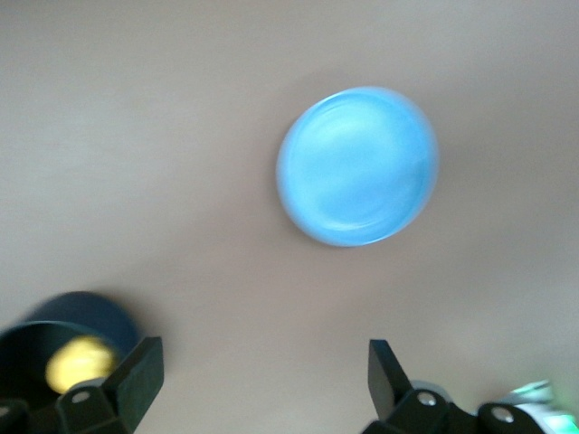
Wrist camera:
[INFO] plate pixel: (357,165)
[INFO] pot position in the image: (100,312)
